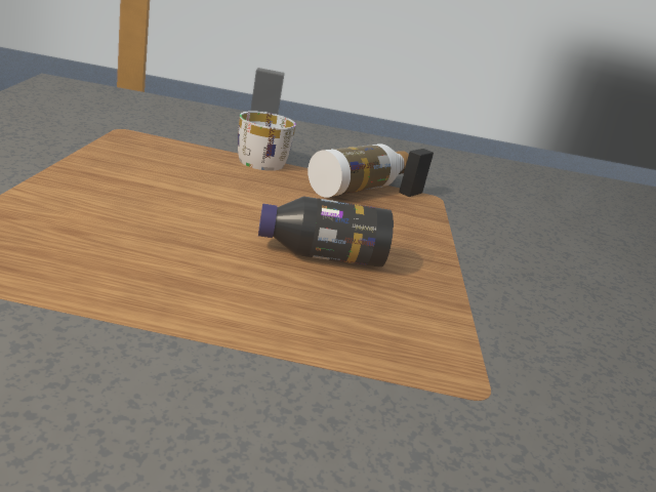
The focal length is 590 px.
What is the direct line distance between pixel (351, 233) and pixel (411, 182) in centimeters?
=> 25.0
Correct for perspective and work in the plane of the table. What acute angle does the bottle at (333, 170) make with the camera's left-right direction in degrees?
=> 46
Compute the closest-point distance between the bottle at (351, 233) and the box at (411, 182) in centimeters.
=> 18.6
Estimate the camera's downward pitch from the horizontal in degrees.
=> 25
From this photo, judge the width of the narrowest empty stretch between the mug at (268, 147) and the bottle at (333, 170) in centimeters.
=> 5.1
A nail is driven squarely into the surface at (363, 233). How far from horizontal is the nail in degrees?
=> 28
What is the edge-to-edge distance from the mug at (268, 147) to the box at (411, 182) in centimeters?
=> 14.6
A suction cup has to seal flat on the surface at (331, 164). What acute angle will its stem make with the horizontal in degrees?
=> 0
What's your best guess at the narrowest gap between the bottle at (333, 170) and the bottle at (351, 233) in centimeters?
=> 10.9
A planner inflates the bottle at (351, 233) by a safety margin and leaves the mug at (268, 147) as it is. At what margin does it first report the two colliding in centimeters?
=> 18.4
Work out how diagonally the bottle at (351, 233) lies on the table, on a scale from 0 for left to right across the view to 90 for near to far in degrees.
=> 4
